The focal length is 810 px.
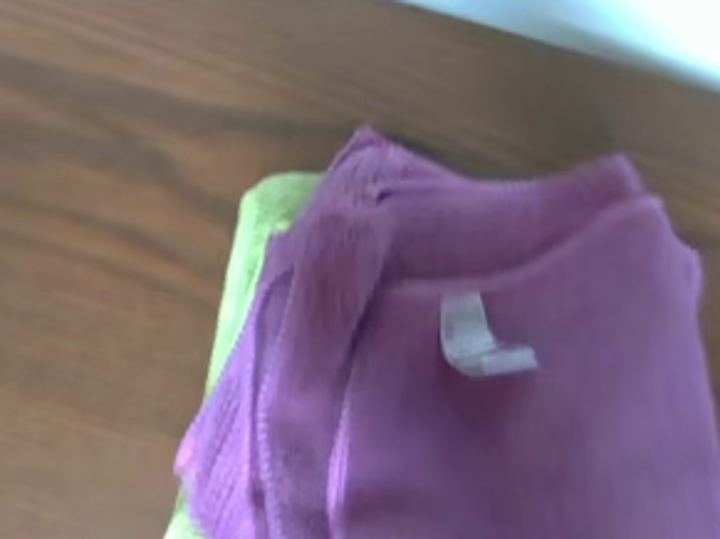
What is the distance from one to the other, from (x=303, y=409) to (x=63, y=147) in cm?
15.9

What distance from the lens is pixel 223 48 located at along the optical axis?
1.110ft

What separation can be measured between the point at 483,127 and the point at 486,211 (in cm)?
7.5

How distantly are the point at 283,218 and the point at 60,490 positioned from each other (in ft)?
0.406

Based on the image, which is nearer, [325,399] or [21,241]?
[325,399]

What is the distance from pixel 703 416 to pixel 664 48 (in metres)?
0.186

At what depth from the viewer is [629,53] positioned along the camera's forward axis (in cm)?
36.0

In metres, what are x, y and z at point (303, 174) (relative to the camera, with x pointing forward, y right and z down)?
(0.306, -0.022, -0.036)

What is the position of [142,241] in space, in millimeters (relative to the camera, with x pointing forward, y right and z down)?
(310, -85, -11)

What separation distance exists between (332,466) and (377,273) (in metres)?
0.061

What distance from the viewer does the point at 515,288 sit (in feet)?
0.853

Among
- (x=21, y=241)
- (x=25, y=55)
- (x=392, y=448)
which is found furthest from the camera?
(x=25, y=55)

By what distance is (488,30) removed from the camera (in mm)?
352

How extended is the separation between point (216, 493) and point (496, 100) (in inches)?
7.86

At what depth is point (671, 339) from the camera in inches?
9.58

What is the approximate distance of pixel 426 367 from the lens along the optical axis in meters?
0.245

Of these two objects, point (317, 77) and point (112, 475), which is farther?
point (317, 77)

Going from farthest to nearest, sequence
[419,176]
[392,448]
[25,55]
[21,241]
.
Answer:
[25,55], [21,241], [419,176], [392,448]

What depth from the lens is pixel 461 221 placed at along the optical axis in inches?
10.72

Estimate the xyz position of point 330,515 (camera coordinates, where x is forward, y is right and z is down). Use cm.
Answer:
(22.3, -0.8, 6.8)

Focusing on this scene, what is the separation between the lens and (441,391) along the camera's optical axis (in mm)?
242

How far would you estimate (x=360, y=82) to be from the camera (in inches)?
13.33
